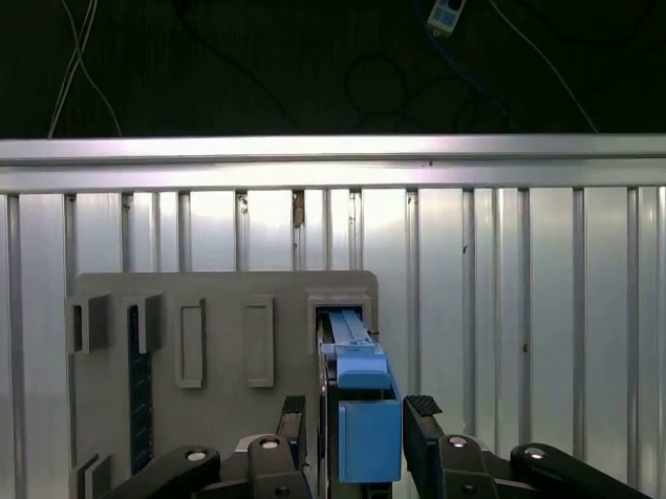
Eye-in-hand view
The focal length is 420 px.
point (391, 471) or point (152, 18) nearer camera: Point (391, 471).
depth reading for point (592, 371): 295 millimetres.
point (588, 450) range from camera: 294 millimetres.
